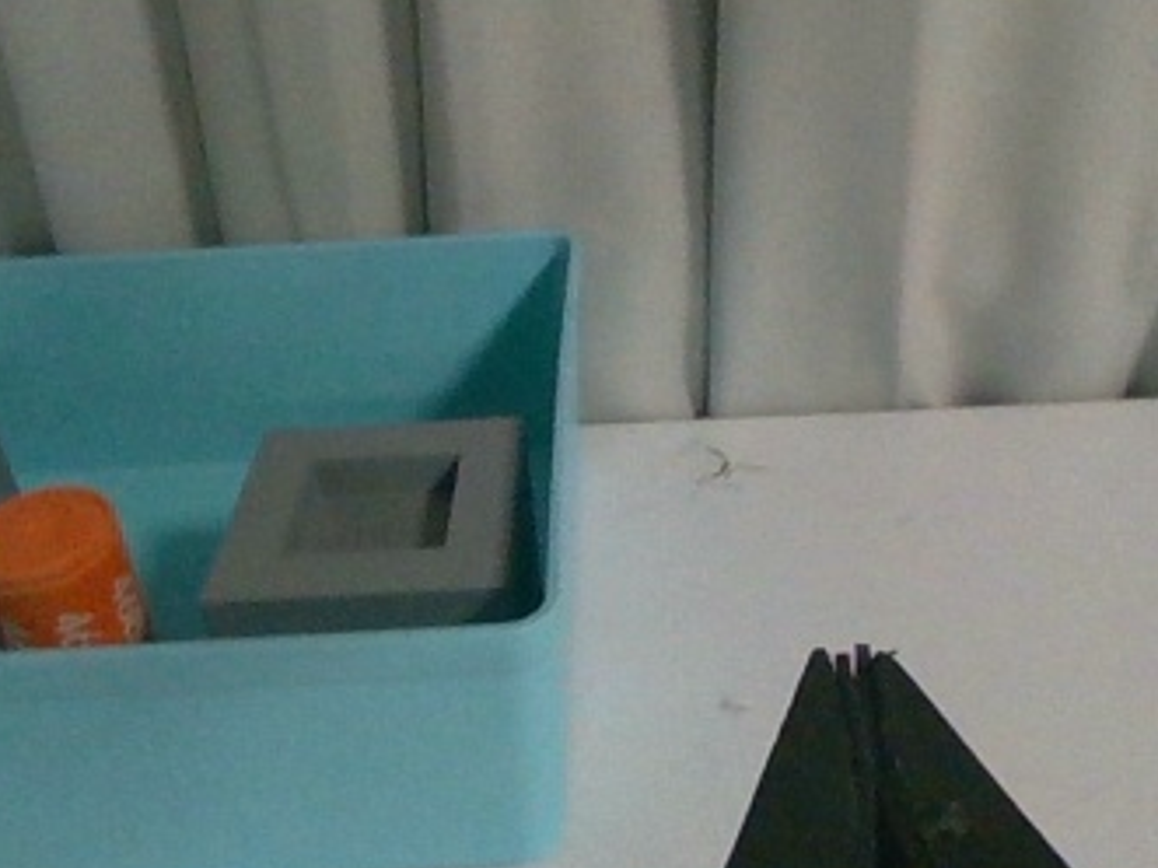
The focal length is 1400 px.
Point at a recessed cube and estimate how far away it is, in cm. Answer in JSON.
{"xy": [358, 526], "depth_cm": 44.6}
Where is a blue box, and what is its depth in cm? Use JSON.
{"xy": [187, 757], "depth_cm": 38.2}
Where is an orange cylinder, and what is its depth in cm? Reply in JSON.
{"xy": [47, 554], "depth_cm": 42.4}
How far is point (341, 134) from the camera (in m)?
0.533
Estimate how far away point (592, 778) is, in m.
0.451
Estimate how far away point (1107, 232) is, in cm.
58.4
